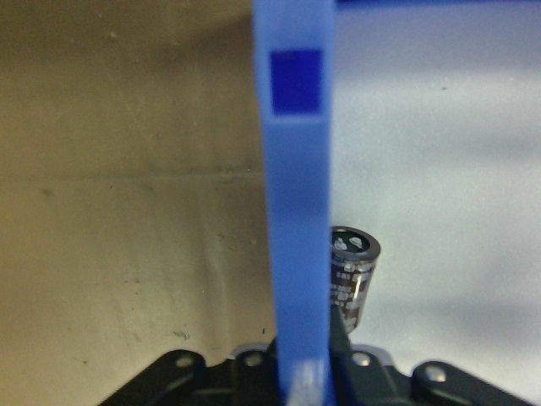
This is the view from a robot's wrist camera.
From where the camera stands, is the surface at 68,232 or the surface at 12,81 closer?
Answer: surface at 12,81
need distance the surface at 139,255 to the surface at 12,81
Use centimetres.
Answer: 11.8
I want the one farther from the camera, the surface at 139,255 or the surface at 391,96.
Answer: surface at 139,255
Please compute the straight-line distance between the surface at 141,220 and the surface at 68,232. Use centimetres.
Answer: 4.6
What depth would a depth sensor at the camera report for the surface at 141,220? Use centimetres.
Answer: 23.9
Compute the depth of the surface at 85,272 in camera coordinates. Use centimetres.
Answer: 25.4
